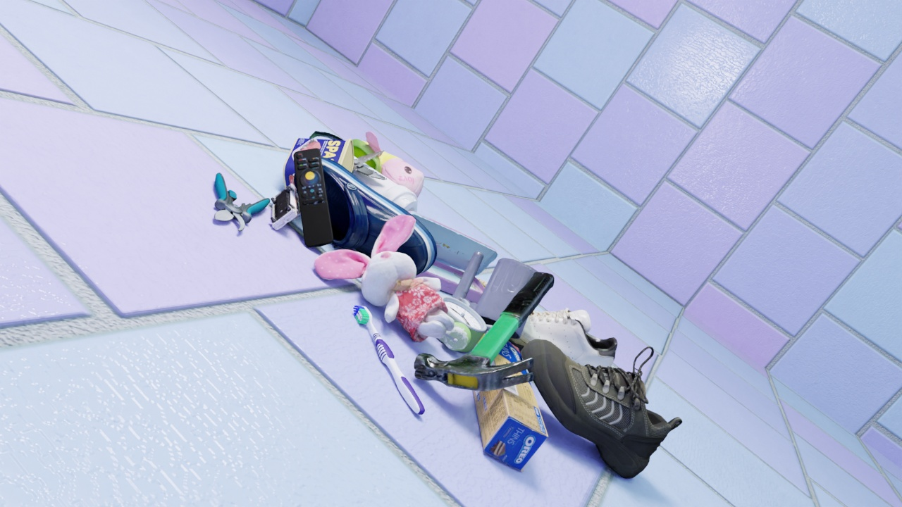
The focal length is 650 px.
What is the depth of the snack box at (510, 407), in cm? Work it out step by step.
Edges: (495, 359), (529, 460)
True size across the view ≈ 13.0 cm
Size in the image = sqrt((529 - 495)^2 + (460 - 359)^2) = 107 px
Distance from the camera = focal length * true size / size in the image = 650 * 13.0 / 107 = 79.0 cm
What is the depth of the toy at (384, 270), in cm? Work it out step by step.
Edges: (386, 221), (444, 337)
True size across the view ≈ 17.0 cm
Size in the image = sqrt((444 - 386)^2 + (337 - 221)^2) = 130 px
Distance from the camera = focal length * true size / size in the image = 650 * 17.0 / 130 = 85.0 cm
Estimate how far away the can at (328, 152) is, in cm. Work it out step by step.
Edges: (285, 165), (353, 149)
True size across the view ≈ 11.5 cm
Size in the image = sqrt((353 - 285)^2 + (165 - 149)^2) = 70 px
Distance from the camera = focal length * true size / size in the image = 650 * 11.5 / 70 = 106.8 cm
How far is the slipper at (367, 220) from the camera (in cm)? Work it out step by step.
Edges: (322, 172), (436, 252)
True size across the view ≈ 20.8 cm
Size in the image = sqrt((436 - 322)^2 + (252 - 172)^2) = 139 px
Distance from the camera = focal length * true size / size in the image = 650 * 20.8 / 139 = 97.3 cm
